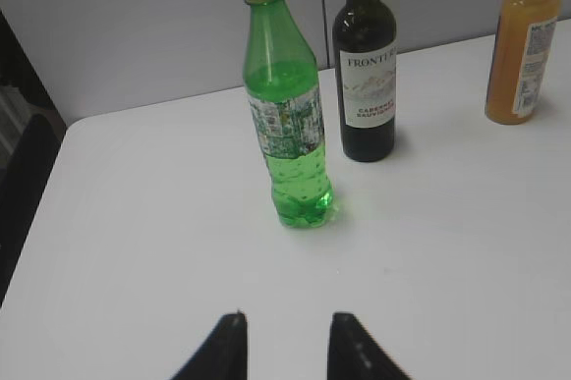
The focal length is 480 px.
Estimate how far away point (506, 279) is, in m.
0.427
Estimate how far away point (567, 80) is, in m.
0.623
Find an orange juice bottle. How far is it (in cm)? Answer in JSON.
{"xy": [521, 59], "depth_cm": 51.6}
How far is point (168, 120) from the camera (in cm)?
69.3
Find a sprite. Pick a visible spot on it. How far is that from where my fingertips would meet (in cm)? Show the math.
Where the fingertips would meet: at (286, 352), depth: about 12.0 cm
Sprite: at (290, 128), depth: about 40.5 cm
Ahead = object depth - fingertip depth = 40.5 - 12.0 = 28.5 cm
Right of the fingertips: about 0.9 cm
Down from the fingertips: about -11.1 cm
Total distance = sqrt(ahead^2 + right^2 + down^2) = sqrt(28.5^2 + 0.9^2 + (-11.1)^2) = 30.6 cm
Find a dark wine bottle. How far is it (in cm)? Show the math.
Pixel: (367, 83)
Opposite edges: (336, 81), (395, 81)
Apparent size = 395 - 336 = 59 px
Real size: about 5.9 cm
Depth = focal length * real size / apparent size = 480 * 5.9 / 59 = 48.0 cm
